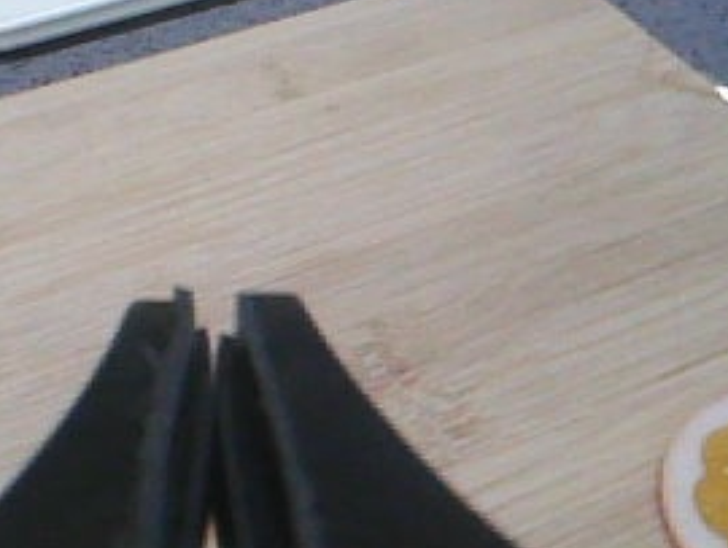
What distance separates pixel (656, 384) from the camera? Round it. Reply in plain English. Around 28 cm.
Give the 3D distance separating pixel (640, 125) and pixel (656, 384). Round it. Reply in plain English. Roughly 8 cm.
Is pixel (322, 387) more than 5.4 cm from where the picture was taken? yes
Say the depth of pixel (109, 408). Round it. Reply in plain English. Approximately 10 cm.
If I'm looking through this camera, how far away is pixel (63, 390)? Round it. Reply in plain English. 27 cm.
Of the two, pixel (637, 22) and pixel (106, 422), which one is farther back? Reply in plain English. Pixel (637, 22) is deeper.
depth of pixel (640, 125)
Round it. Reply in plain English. Its depth is about 33 cm.
